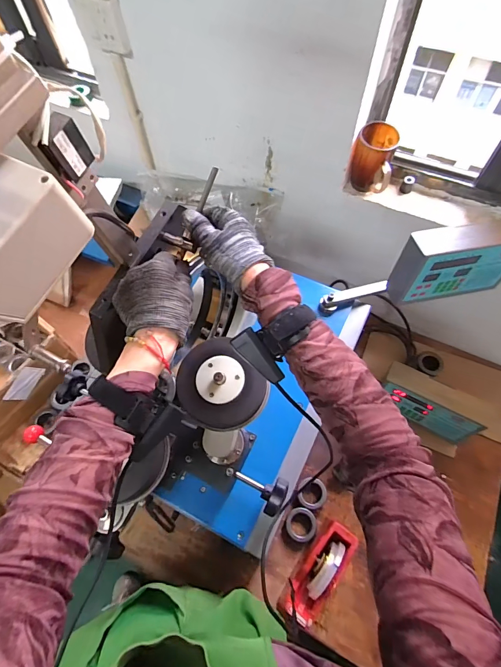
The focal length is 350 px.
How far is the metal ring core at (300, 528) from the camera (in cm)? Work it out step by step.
Edge pixels: (300, 507), (300, 544)
Physical size ≈ 8.4 cm
Size in the image = 544 - 507 = 37 px
Depth = focal length * physical size / size in the image = 350 * 8.4 / 37 = 79.5 cm
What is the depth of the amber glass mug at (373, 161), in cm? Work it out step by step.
Edge pixels: (381, 121), (364, 194)
Physical size ≈ 15.4 cm
Size in the image = sqrt((381 - 364)^2 + (194 - 121)^2) = 75 px
Depth = focal length * physical size / size in the image = 350 * 15.4 / 75 = 71.9 cm
